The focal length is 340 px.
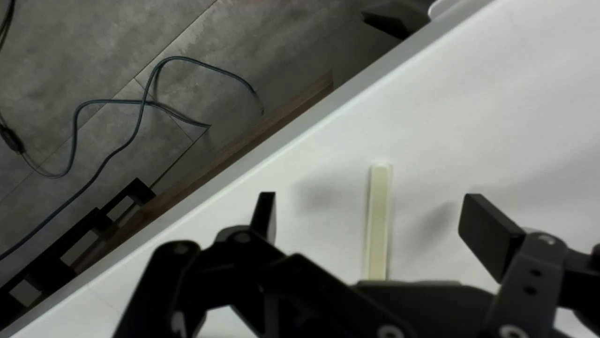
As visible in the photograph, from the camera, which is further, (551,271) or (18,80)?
(18,80)

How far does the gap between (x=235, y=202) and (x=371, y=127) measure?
8.1cm

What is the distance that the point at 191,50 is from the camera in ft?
3.22

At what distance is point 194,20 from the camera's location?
37.20 inches

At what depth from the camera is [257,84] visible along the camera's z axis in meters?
1.01

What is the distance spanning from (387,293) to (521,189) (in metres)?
0.12

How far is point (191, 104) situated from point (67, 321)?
89.0 centimetres

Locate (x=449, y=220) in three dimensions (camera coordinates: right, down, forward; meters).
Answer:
(0.077, 0.026, 0.180)

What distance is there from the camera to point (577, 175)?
16.5 centimetres

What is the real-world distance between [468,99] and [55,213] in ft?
4.87

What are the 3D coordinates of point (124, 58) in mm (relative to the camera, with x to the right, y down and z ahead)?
(-515, -326, 1000)

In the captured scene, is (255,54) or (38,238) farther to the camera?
(38,238)

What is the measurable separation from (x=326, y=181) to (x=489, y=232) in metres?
0.07

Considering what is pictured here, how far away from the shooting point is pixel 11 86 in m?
1.06

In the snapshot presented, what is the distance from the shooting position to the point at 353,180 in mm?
174

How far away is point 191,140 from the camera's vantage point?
1.10 meters

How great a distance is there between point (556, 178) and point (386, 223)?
84 millimetres

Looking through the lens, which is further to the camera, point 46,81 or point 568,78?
point 46,81

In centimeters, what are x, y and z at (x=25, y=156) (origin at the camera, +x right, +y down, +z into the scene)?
(-93.3, -4.9, 116.2)

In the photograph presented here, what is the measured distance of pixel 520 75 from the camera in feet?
0.48

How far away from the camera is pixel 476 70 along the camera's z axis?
5.82 inches

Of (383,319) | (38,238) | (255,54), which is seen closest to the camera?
(383,319)

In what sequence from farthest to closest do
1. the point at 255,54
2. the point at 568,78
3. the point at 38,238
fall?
1. the point at 38,238
2. the point at 255,54
3. the point at 568,78
